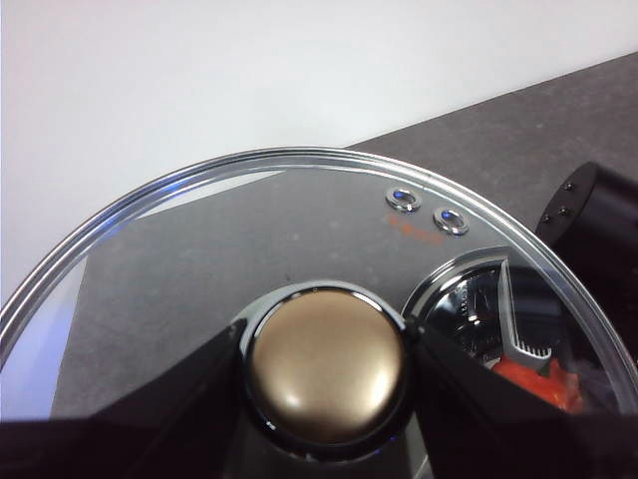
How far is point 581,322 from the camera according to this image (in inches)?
7.19

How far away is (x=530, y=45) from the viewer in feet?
2.802

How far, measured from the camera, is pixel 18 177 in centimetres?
75.4

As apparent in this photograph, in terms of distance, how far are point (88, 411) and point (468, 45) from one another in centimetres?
83.0

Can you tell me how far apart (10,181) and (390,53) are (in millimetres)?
675

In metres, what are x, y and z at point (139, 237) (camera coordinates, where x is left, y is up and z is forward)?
(0.342, 0.006, 0.828)

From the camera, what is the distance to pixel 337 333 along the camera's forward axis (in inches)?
4.18

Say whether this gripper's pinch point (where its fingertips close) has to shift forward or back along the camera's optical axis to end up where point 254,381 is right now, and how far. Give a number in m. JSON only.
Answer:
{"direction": "back", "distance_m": 0.031}

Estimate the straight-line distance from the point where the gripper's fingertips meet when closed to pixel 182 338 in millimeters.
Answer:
548

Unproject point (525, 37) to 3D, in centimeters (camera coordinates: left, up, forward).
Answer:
(-36.8, 37.5, 84.1)

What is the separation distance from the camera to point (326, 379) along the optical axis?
0.100 metres

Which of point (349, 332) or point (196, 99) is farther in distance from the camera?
point (196, 99)

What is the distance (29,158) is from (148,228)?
214 millimetres

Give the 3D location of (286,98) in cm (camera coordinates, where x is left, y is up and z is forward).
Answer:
(7.0, 24.7, 78.8)

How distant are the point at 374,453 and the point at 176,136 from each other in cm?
76.9

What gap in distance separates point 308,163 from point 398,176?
0.143ft

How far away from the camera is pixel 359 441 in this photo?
3.73 inches

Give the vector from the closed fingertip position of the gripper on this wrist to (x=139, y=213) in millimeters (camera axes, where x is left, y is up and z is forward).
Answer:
(81, 39, 63)

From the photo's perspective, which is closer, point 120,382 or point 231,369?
point 231,369

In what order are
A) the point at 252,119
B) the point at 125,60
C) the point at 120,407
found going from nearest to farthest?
the point at 120,407, the point at 125,60, the point at 252,119

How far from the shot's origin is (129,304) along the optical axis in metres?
0.704

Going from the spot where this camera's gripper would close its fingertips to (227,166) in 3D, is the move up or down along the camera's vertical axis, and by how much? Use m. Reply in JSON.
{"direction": "up", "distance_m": 0.061}

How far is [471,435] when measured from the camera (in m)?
0.084

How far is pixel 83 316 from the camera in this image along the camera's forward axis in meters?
0.709

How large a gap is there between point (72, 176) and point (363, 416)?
2.712ft

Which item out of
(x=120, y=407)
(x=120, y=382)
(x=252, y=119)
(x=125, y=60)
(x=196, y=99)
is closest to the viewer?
(x=120, y=407)

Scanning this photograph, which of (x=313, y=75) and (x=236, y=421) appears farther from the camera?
(x=313, y=75)
